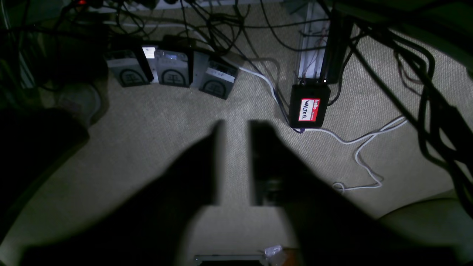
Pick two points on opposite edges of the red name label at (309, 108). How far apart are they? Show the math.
True size ≈ 6.9 cm
Edges: (307, 121), (311, 98)
Size in pixels = √((311 - 307)² + (121 - 98)²) = 23 px
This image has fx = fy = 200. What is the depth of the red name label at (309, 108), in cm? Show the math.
Distance from the camera = focal length · true size / size in pixels = 200 · 6.9 / 23 = 60.0 cm
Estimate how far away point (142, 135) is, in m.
0.705
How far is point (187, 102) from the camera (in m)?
0.622
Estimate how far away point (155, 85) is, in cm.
59.3
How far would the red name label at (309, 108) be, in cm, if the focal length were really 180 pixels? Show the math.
Distance from the camera = focal length · true size / size in pixels = 180 · 6.9 / 23 = 54.0 cm
